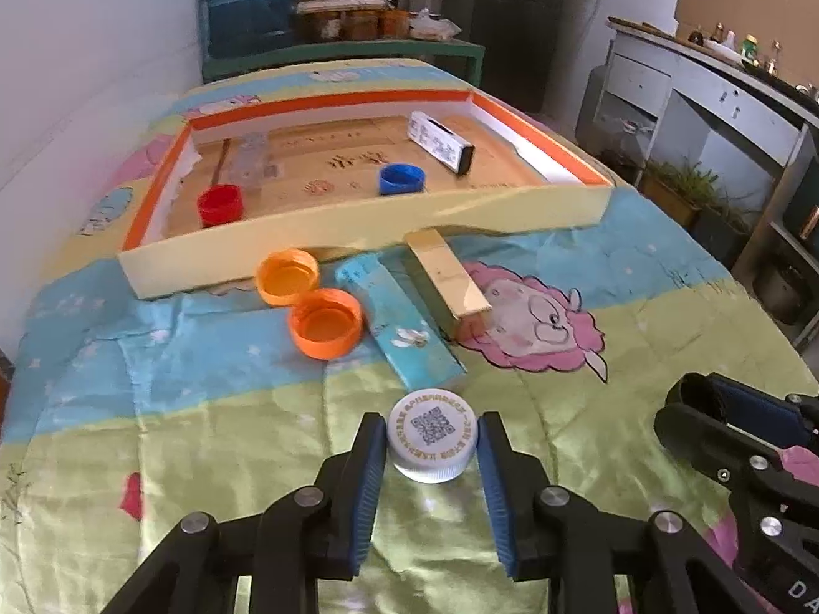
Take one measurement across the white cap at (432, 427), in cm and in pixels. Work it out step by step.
Physical span ≈ 3.1 cm
Endpoints: (432, 388), (432, 483)
Span in the image = 483 - 388 = 95 px
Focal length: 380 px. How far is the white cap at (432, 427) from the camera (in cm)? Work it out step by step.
Distance = focal length · physical span / span in the image = 380 · 3.1 / 95 = 12.4 cm
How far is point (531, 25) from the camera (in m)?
1.62
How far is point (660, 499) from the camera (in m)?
0.12
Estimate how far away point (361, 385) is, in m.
0.15
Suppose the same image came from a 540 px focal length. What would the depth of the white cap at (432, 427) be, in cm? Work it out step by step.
Distance = focal length · physical span / span in the image = 540 · 3.1 / 95 = 17.6 cm
